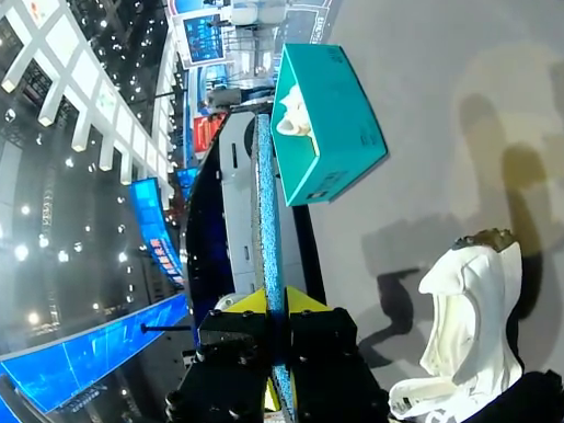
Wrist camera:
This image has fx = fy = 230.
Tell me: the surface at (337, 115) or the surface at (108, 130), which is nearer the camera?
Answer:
The surface at (337, 115)
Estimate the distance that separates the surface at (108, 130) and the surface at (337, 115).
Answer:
Roughly 6.66 meters
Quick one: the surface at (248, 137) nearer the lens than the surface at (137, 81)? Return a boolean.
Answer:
True
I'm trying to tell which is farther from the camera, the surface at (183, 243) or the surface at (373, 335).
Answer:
The surface at (183, 243)
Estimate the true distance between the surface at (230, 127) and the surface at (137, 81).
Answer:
Roughly 5.39 meters
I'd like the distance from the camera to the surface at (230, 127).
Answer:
Roughly 2.89 meters
